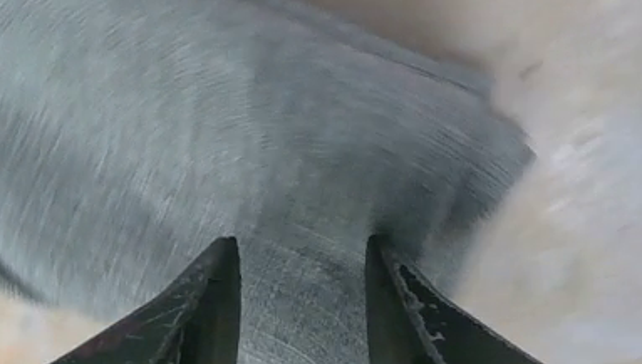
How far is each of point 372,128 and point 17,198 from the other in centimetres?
8.4

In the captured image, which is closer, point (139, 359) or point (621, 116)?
point (139, 359)

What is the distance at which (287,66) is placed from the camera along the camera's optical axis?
0.140m

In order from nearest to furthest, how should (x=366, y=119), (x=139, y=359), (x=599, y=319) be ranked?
1. (x=139, y=359)
2. (x=366, y=119)
3. (x=599, y=319)

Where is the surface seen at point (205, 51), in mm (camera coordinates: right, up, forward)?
(-23, 26, 142)

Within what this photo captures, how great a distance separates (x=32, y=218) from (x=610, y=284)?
132 mm

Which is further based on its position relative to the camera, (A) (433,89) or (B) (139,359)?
(A) (433,89)

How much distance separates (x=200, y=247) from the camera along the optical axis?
0.161m

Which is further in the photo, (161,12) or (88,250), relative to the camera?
(88,250)

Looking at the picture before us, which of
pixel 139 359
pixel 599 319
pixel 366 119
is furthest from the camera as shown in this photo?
pixel 599 319

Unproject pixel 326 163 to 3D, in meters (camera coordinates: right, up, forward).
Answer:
(0.001, 0.004, 0.145)

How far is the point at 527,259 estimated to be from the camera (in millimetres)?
163

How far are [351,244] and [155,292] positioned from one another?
4.8 centimetres

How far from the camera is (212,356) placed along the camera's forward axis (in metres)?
0.106

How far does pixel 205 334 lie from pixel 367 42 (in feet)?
0.233

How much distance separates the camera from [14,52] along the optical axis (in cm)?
15.2

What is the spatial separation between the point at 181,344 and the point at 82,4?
0.274 ft

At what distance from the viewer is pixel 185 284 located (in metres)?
0.114

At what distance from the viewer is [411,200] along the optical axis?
0.147 meters

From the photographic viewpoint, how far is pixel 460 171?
0.481 feet

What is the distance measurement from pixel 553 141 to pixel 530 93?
0.012 metres

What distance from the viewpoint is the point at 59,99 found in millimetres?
154

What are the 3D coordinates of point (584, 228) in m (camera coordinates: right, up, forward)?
(0.058, -0.010, 0.159)
